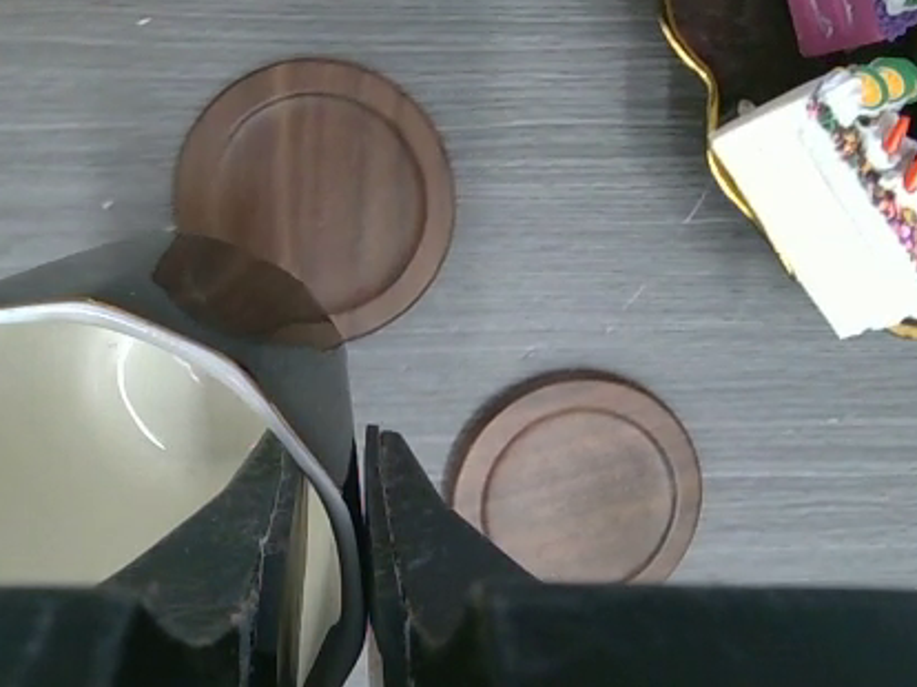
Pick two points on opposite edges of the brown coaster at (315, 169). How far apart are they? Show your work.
True size ≈ 8.8 cm
Edges: (209, 105), (444, 260)
Apparent size = √((444 - 209)² + (260 - 105)²) = 282 px
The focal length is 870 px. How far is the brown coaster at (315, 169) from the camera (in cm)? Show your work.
Depth = focal length · true size / apparent size = 870 · 8.8 / 282 = 27.1 cm
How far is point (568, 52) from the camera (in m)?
0.279
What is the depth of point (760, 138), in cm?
23.4
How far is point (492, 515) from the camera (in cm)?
30.3
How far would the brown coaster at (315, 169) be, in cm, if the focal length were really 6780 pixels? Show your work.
Depth = focal length · true size / apparent size = 6780 · 8.8 / 282 = 211.6 cm
